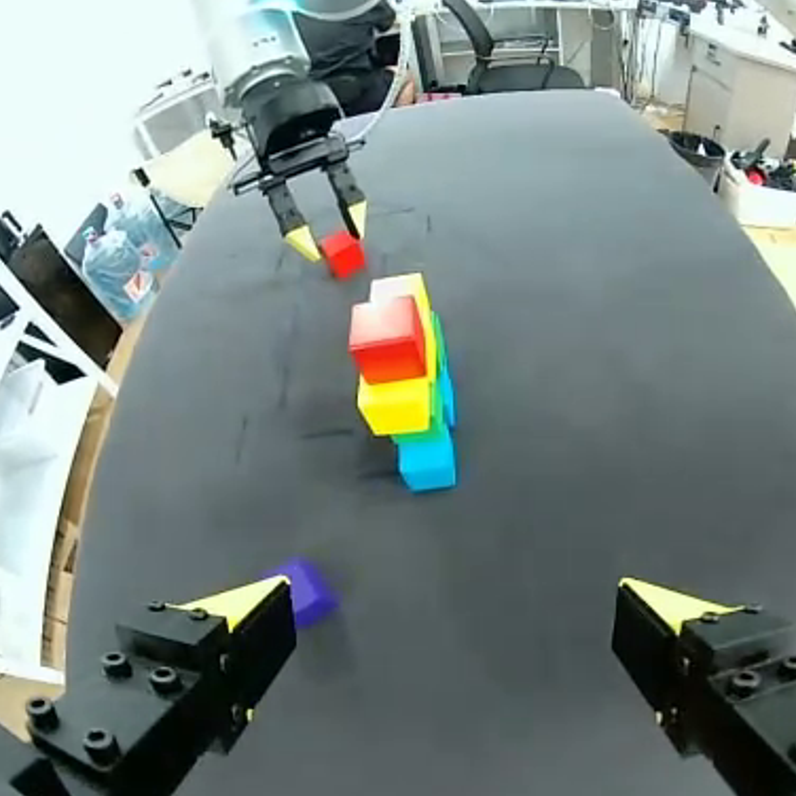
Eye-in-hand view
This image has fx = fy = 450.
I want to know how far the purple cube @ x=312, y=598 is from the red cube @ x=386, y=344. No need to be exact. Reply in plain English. 6 in or so.
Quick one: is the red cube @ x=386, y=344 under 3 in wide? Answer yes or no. yes
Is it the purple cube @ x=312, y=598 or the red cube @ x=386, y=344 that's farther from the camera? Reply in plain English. That would be the purple cube.
